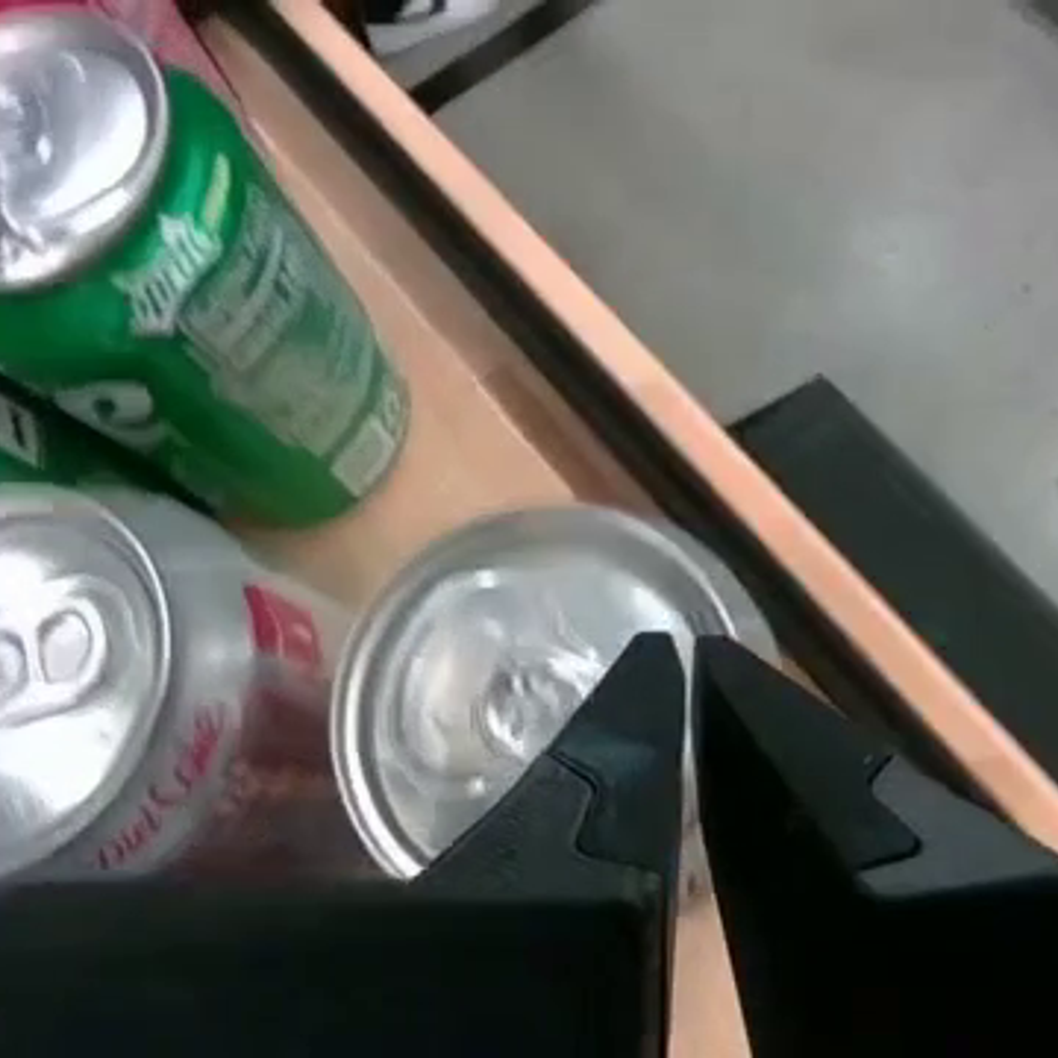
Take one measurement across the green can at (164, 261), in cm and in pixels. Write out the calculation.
True span: about 5.7 cm
Endpoints: (8, 373), (274, 184)
Span in pixels = sqrt((274 - 8)^2 + (373 - 184)^2) = 326 px
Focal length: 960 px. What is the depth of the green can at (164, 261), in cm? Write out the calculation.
Depth = focal length * true span / span in pixels = 960 * 5.7 / 326 = 16.8 cm
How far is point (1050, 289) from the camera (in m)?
1.352
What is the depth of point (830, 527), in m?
0.756
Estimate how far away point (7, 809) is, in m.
0.127
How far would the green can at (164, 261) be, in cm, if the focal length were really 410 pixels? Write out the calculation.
Depth = focal length * true span / span in pixels = 410 * 5.7 / 326 = 7.2 cm
